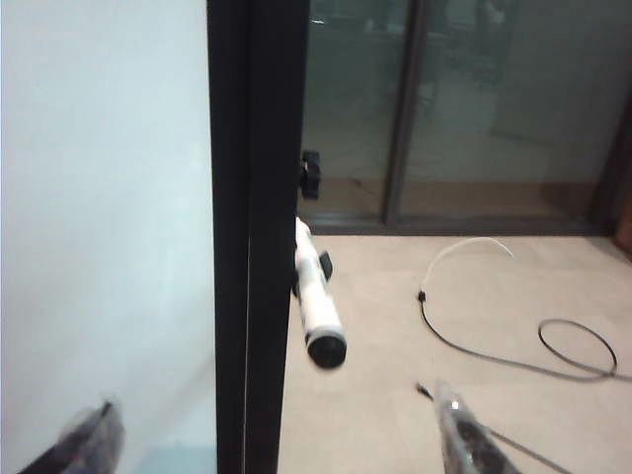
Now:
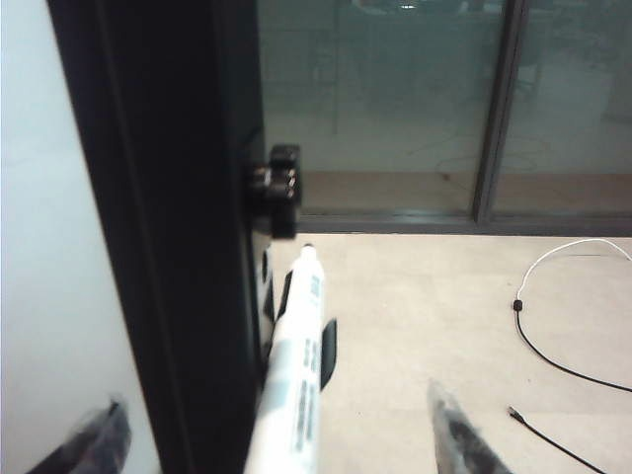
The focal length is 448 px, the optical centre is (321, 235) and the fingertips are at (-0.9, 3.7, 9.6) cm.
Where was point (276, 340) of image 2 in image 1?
[298, 258]
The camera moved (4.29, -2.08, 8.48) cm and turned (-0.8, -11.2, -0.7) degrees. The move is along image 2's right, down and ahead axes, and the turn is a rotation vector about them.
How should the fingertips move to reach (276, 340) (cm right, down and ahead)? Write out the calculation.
Same point in image 1: (298, 258)
Lens distortion: small
Without the rotation = (298, 258) rotated by (0.8, 11.2, 0.7) degrees = (386, 252)
Shift in x = 386 − 276 = 110 px
Pixels from centre = 386 − 321 = 65 px
Depth = (focal length × move right − pixels from centre × move ahead) ÷ shift = (448 × 4.29 − 65 × 8.48) ÷ 110 = (1921.92 − 551.2) ÷ 110 = 1370.72 ÷ 110 = 12.5 cm
Right of the camera = (x − centre x) × depth ÷ focal length = (276 − 321) × 12.5 ÷ 448 = -1.3 cm
Down from the camera = (y − centre y) × depth ÷ focal length = (340 − 235) × 12.5 ÷ 448 = 2.9 cm
From the fingertips = (right, down, depth) − fingertips = (-1.3, 2.9, 12.5) − (-0.9, 3.7, 9.6) = (-0.4, -0.8, 2.9) cm
Is that point where the fingertips would close? no
